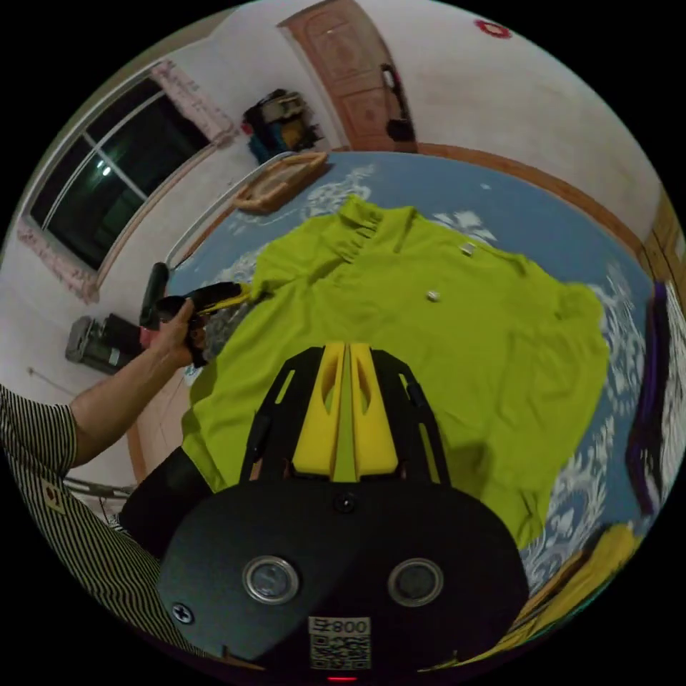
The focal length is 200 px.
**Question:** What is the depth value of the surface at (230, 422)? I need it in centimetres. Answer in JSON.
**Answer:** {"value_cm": 36.3}

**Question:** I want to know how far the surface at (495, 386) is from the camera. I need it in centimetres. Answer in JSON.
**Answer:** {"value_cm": 24.0}

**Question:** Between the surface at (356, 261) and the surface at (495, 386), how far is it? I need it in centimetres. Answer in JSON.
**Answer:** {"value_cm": 34.5}

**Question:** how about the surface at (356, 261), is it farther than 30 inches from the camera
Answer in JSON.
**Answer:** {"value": false}

